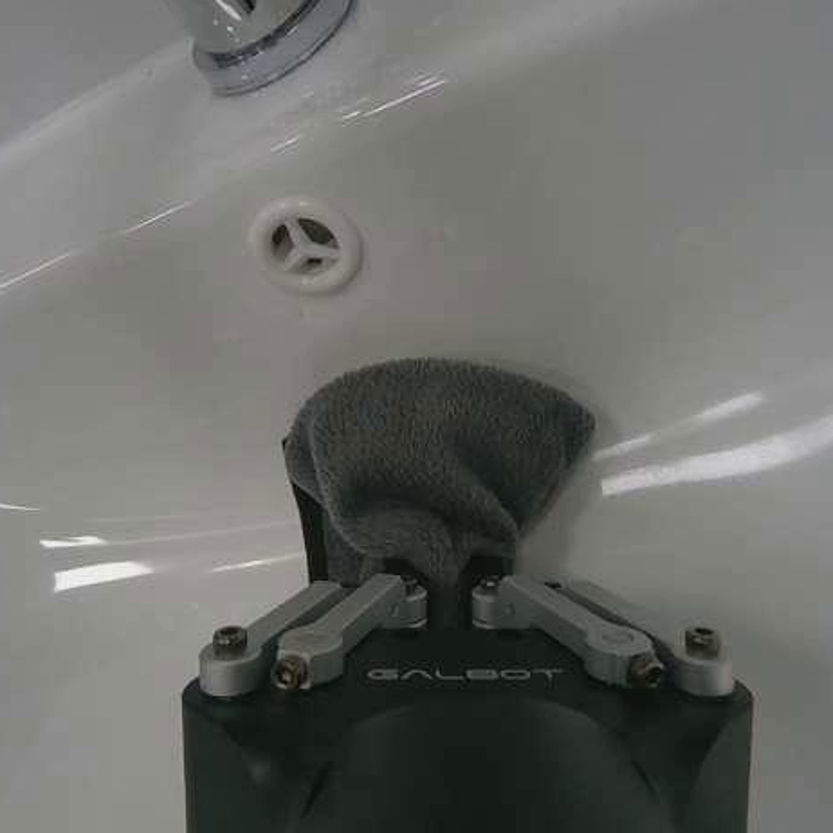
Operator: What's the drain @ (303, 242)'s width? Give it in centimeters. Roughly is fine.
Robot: 3
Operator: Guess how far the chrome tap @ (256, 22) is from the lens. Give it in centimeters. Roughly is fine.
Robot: 18
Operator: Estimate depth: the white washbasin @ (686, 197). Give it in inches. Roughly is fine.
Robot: 6
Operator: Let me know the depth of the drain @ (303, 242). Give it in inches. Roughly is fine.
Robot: 7
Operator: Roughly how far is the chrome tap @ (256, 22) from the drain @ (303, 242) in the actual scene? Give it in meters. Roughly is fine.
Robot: 0.06
